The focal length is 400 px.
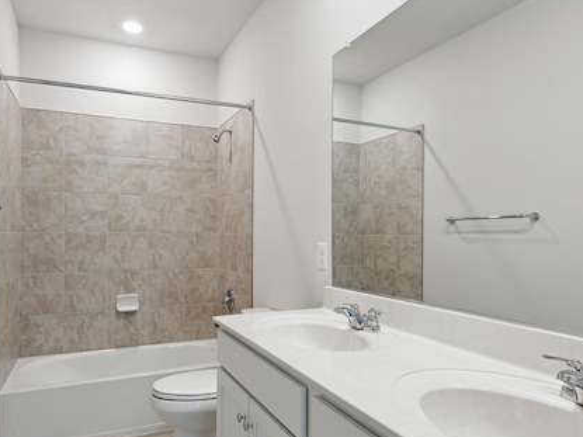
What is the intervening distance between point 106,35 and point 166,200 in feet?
4.18

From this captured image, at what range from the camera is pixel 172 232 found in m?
3.13

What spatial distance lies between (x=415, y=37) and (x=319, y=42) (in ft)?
1.99

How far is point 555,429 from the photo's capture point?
2.58ft

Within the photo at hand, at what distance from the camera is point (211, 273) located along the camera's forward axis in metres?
3.25

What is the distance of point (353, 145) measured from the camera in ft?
5.63

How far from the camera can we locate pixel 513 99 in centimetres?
114

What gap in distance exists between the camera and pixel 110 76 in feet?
9.88

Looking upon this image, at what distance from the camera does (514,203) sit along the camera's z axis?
1.12 m

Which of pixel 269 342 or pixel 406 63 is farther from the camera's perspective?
pixel 406 63

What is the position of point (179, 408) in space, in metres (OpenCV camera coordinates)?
(-0.54, 0.91, 1.83)

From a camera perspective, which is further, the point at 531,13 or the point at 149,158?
the point at 149,158

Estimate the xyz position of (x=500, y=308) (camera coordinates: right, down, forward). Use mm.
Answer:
(559, 246, 1130)

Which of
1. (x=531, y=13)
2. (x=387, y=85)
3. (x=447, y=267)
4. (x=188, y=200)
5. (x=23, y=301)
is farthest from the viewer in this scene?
(x=188, y=200)

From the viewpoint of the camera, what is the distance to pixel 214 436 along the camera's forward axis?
1950 millimetres

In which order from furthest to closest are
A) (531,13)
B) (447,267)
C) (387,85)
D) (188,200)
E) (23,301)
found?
(188,200) → (23,301) → (387,85) → (447,267) → (531,13)

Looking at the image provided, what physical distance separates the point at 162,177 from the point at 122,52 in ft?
3.27

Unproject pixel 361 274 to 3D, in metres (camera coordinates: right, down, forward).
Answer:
(0.28, 0.23, 1.67)

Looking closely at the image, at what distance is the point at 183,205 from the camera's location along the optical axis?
3.18m

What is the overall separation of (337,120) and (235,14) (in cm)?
142

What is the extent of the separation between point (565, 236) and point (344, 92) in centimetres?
103

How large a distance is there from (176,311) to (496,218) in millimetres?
2559

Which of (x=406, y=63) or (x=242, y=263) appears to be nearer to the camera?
(x=406, y=63)
